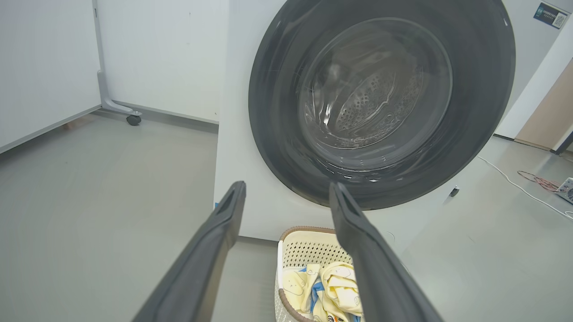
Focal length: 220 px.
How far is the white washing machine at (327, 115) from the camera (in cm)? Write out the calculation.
True span ≈ 51.4 cm
Opposite edges: (221, 107), (494, 128)
Span in the image = √((494 - 221)² + (128 - 107)²) = 274 px
Distance = focal length × true span / span in the image = 220 × 51.4 / 274 = 41.3 cm
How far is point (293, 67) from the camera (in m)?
0.385
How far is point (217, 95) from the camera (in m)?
1.036
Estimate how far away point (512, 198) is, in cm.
127.4
